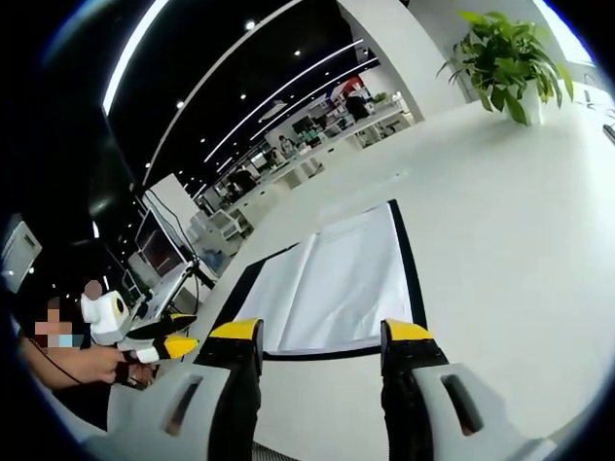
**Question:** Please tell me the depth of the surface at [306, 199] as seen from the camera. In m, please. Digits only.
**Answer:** 0.86

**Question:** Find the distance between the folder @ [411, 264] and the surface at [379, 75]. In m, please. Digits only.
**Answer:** 6.53

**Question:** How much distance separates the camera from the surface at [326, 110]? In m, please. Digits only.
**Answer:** 4.51

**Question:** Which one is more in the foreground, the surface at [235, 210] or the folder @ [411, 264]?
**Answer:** folder @ [411, 264]

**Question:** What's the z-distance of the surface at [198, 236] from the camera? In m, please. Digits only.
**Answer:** 3.72

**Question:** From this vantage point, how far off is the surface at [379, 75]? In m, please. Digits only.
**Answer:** 4.47

